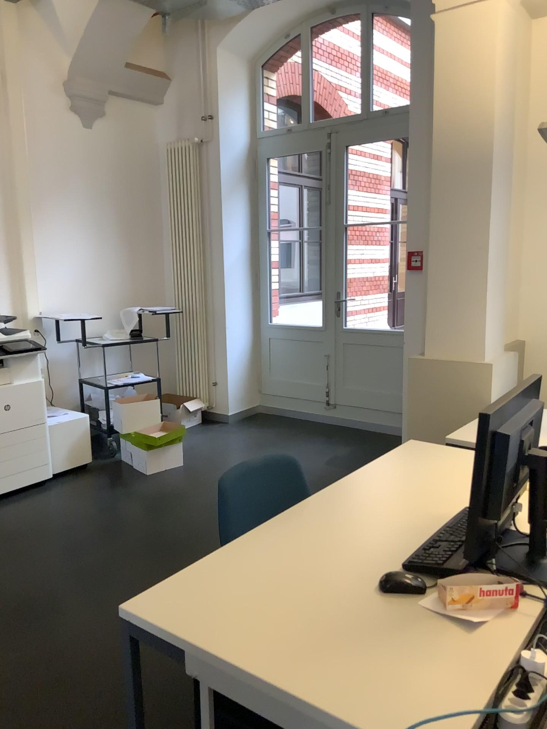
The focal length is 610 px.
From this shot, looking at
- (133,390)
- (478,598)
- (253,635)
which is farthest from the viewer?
(133,390)

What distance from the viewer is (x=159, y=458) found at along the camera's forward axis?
14.5 feet

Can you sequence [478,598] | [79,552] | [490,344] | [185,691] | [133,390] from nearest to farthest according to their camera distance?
[478,598]
[185,691]
[79,552]
[490,344]
[133,390]

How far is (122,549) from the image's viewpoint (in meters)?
3.23

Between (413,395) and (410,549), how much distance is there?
192 centimetres

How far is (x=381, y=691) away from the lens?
3.65 feet

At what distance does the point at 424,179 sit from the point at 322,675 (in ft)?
12.0

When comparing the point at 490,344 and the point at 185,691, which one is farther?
the point at 490,344

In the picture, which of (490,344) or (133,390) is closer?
(490,344)

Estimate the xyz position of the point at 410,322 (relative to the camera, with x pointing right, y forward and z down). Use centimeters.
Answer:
(99, 437, -25)

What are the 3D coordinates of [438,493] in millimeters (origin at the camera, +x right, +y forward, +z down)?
(560, 2037, 458)

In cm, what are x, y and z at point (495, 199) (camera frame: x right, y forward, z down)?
(124, 336, -87)

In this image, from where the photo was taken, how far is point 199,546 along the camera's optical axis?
10.8 feet

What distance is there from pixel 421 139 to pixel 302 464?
2525 mm

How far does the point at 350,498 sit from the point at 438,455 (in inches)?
22.1

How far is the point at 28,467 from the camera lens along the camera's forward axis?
4.13 meters

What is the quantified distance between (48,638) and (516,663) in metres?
1.96

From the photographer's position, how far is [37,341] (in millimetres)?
4105

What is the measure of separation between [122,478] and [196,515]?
2.92ft

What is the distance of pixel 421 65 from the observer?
4.23 metres

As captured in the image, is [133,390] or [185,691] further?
[133,390]

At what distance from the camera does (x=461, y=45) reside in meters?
3.14

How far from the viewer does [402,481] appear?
2.16 metres
